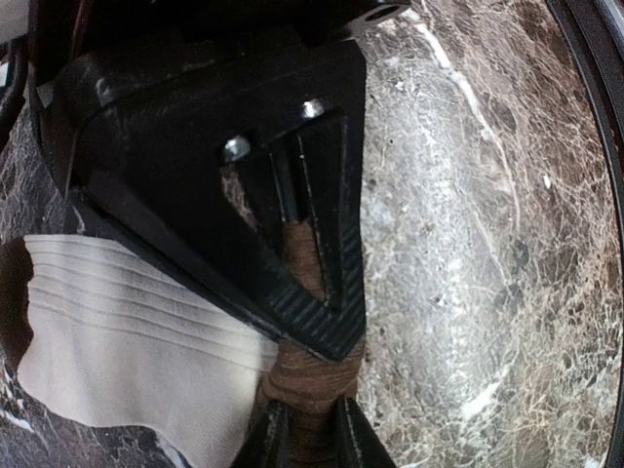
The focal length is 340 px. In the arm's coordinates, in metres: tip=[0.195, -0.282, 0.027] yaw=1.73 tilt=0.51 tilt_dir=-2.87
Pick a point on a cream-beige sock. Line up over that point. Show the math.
Cream-beige sock: pixel (137, 323)
Spot straight below the gripper: (314, 392)
Offset right in the picture ≈ -0.066 m
Offset up in the picture ≈ 0.024 m
Picture right, in the arm's axes = (cos(yaw), sin(yaw)) = (cos(1.73), sin(1.73)) = (-0.159, 0.987)
Picture up, in the arm's axes = (-sin(yaw), cos(yaw)) = (-0.987, -0.159)
Move = offset right * picture right + offset up * picture up = -0.066 * (-0.159, 0.987) + 0.024 * (-0.987, -0.159) = (-0.013, -0.069) m
Goal = tip + move = (0.195, -0.282) + (-0.013, -0.069) = (0.182, -0.351) m
Distance to move = sqrt((-0.013)^2 + (-0.069)^2) = 0.070 m
Already lined up (within 0.02 m)? 0.070 >= 0.02, so no
